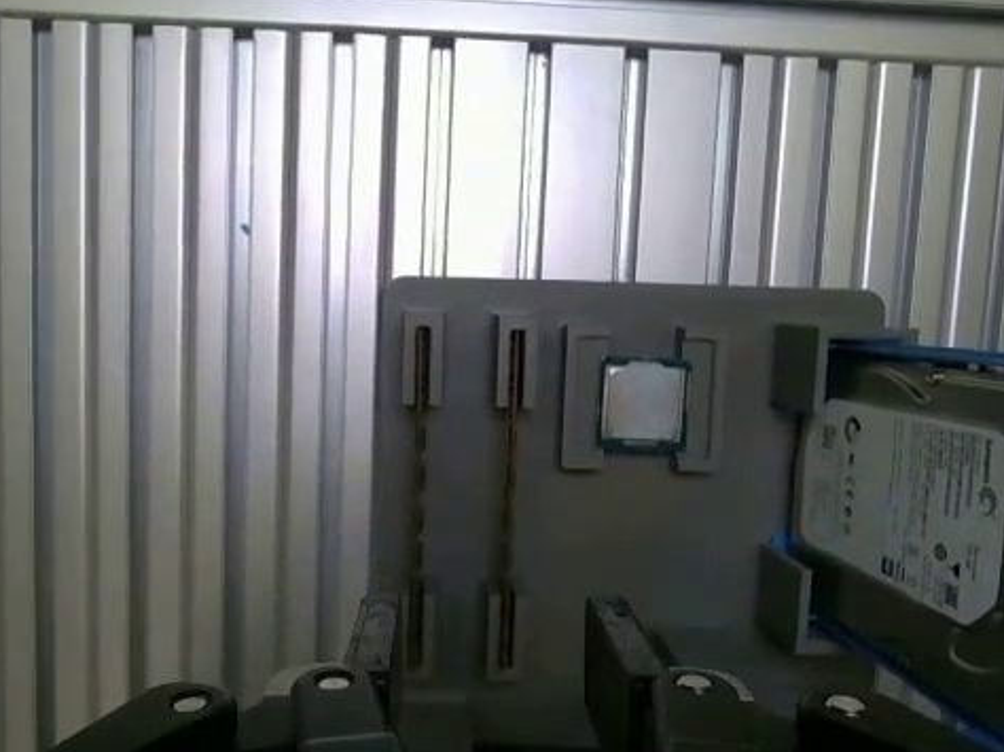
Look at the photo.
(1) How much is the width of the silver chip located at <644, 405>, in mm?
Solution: ~34 mm
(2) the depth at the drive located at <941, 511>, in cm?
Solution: ~25.2 cm
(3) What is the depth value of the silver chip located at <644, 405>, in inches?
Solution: ~13.0 in
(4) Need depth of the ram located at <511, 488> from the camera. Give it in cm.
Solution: ~34.0 cm
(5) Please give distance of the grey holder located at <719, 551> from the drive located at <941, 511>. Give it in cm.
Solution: ~10.7 cm
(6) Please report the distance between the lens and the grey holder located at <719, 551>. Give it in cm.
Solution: ~34.8 cm
